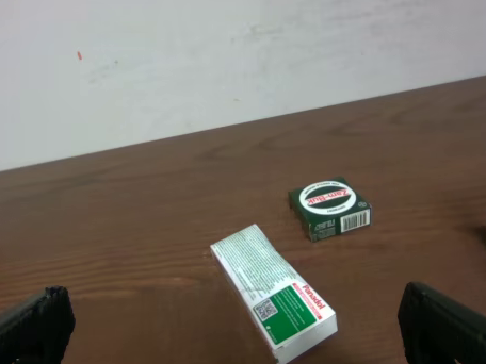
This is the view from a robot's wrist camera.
Does the TCP fall short of the green Zam-Buk box at (333, 210) after 50 centimetres along its heading?
1) No 2) Yes
Answer: 1
Test item: indicate whether the green Zam-Buk box at (333, 210) is located left or right of the gripper.
1) right 2) left
Answer: 1
